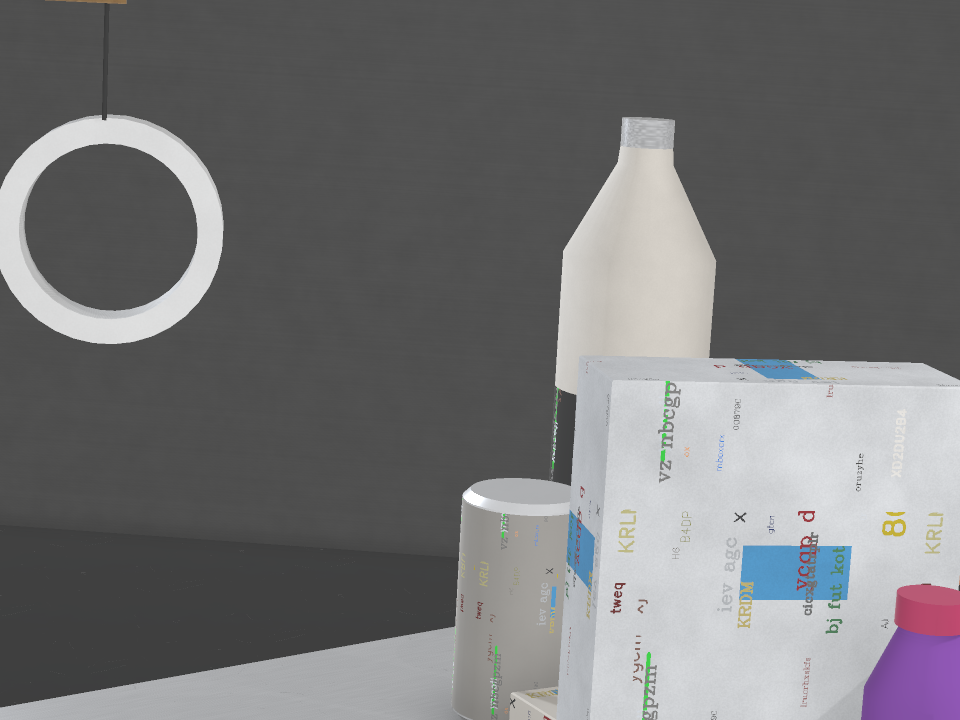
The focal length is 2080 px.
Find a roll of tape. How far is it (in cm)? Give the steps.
Pixel: (76, 314)
Edges: (112, 115), (112, 343)
Span in the image = 343 - 115 = 228 px
Actual span ≈ 9.8 cm
Depth = focal length * actual span / span in the image = 2080 * 9.8 / 228 = 89.4 cm
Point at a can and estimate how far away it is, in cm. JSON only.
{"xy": [509, 593], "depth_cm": 106.0}
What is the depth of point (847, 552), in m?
0.903
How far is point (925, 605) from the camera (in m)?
0.847
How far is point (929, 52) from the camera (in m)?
3.929
